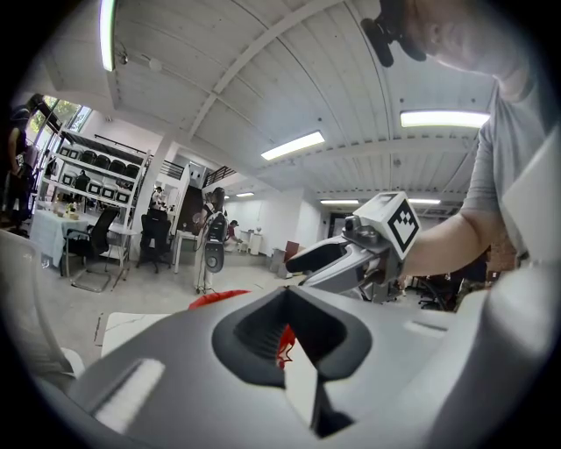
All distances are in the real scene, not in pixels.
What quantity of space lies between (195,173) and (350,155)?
30.831ft

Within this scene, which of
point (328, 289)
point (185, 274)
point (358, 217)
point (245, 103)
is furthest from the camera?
point (185, 274)

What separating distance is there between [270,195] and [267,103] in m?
3.48

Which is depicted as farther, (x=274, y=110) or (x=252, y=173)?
(x=252, y=173)

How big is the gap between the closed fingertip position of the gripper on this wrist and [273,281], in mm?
3233

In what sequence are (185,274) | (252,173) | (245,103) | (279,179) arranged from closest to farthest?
(245,103), (185,274), (252,173), (279,179)

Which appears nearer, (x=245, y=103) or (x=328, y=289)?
(x=328, y=289)

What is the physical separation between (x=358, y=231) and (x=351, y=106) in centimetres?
207.9

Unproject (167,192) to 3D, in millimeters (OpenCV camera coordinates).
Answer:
(-6402, -1612, 5843)

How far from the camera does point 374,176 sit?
2.78 meters

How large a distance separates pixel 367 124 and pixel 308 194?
9.476 feet

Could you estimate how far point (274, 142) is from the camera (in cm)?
245.1

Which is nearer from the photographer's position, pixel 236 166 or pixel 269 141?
pixel 269 141

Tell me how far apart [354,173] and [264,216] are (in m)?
3.31

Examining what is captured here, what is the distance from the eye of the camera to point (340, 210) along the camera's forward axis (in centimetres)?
535.5

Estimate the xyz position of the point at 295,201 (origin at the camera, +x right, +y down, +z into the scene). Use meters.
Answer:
(0.384, -0.659, 4.216)

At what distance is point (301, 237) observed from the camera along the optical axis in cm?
417.8

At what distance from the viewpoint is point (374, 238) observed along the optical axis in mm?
151

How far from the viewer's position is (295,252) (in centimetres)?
378.9

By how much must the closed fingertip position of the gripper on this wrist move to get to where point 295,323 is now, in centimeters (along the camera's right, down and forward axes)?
(0.1, 2.7, -2.1)

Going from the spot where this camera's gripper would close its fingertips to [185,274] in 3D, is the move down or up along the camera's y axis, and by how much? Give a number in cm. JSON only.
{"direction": "down", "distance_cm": 95.5}

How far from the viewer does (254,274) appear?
10.425 ft

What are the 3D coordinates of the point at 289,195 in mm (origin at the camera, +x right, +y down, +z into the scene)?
(195, -867, 4405)

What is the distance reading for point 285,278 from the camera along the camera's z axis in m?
3.32

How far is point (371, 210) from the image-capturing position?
173mm

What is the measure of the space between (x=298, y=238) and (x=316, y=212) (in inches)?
51.80

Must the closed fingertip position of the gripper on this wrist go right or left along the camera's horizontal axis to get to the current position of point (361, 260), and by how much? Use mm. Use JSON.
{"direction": "right", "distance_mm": 83}
